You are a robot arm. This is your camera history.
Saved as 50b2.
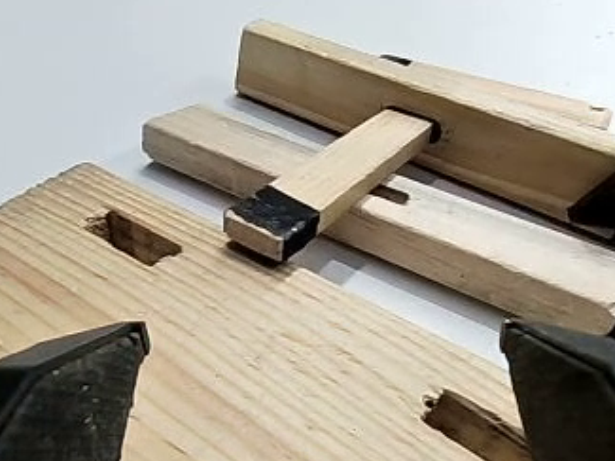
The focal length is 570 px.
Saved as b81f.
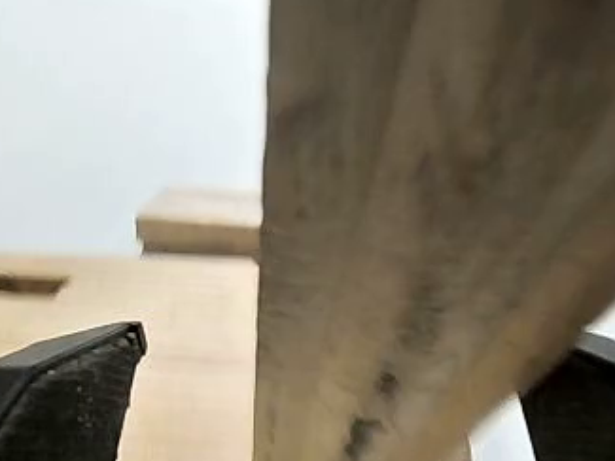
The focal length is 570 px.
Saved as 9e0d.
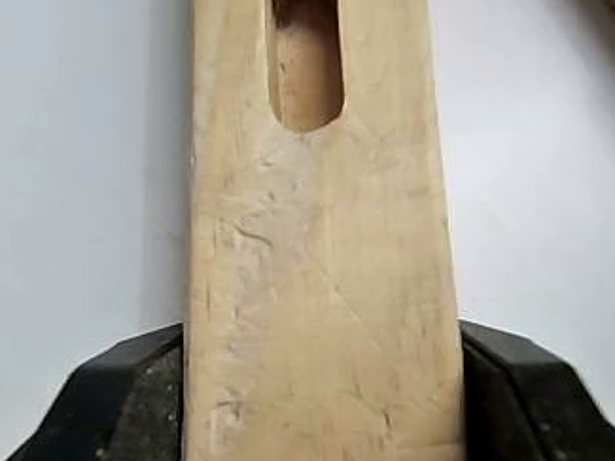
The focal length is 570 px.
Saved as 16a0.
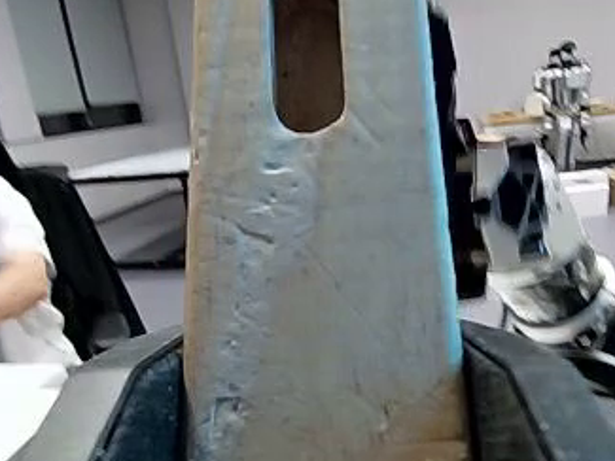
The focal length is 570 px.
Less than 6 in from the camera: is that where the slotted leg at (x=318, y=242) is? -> Yes.
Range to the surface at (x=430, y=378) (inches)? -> 3.0 in from the camera.
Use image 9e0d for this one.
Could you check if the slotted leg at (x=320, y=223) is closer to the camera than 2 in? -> No.
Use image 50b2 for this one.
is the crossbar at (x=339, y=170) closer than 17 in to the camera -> Yes.
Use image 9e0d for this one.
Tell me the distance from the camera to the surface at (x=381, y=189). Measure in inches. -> Roughly 3.5 in from the viewpoint.
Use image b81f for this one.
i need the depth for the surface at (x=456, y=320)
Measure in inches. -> Somewhere near 2.9 in.
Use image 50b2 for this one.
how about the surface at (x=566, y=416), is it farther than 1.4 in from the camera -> Yes.
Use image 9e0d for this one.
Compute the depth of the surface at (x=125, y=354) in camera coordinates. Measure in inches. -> Its depth is about 3.1 in.
